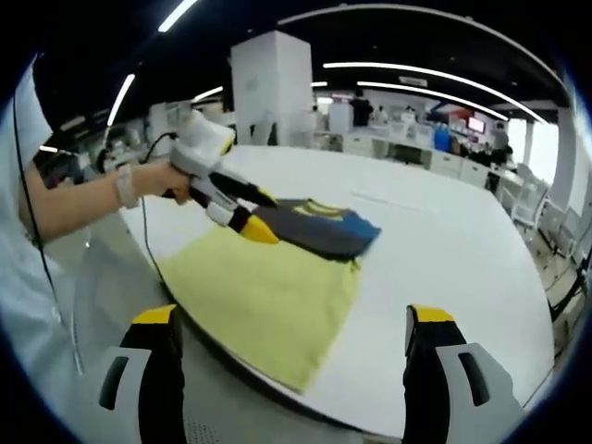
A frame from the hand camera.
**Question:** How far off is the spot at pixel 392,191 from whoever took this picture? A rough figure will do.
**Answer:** 25 inches

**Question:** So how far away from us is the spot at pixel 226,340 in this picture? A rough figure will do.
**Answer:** 9 inches

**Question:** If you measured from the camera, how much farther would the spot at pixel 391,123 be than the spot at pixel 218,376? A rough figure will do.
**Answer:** 70 inches

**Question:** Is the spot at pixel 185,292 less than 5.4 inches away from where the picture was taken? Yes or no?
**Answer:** no

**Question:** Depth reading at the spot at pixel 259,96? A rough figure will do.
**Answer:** 104 inches

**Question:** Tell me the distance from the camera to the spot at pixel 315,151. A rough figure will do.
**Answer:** 49 inches

